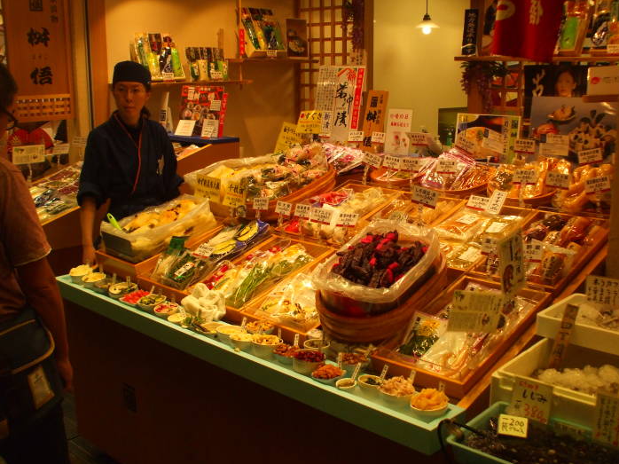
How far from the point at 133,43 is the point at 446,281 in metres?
5.02

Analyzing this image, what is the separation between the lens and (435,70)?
11.7 meters

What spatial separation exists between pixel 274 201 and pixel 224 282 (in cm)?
68

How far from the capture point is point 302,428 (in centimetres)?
235

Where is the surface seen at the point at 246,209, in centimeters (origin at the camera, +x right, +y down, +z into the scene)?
(-33, -12, 351)

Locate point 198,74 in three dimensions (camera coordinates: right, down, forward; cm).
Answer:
(-119, -168, 703)

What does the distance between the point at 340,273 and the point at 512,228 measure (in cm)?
100

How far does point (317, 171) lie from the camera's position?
12.5 ft

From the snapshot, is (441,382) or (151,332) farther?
(151,332)

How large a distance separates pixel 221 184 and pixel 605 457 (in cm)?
250

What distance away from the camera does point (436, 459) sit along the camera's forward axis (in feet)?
6.34

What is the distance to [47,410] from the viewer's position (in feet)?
6.96

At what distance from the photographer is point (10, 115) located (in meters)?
2.09

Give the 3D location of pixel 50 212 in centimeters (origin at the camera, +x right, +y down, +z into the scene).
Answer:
(-195, -15, 496)

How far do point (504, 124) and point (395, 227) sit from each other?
146 centimetres

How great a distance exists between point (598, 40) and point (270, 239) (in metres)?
3.80

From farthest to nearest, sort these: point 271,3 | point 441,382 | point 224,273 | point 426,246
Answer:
point 271,3 > point 224,273 > point 426,246 > point 441,382

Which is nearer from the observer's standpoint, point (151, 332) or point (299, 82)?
point (151, 332)

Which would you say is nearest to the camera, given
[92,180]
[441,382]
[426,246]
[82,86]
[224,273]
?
[441,382]

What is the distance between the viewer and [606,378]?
1971 millimetres

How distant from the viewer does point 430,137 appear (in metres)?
4.13

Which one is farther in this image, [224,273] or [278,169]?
[278,169]

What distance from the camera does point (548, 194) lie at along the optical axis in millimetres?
3208
